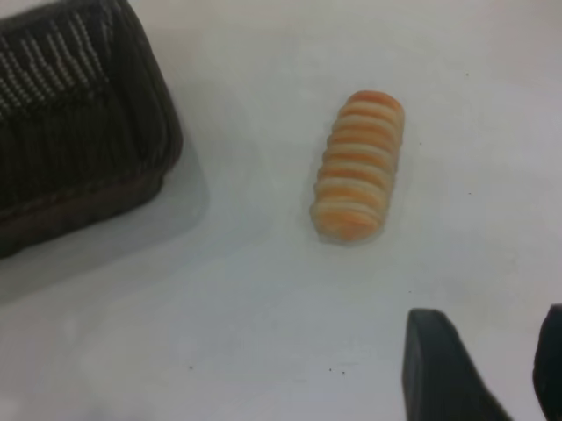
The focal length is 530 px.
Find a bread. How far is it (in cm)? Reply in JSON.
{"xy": [354, 188], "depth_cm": 43.2}
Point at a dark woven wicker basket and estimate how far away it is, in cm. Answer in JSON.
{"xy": [90, 135], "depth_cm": 50.4}
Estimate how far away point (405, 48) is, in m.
0.559
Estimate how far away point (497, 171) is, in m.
0.478
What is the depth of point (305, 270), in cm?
44.3
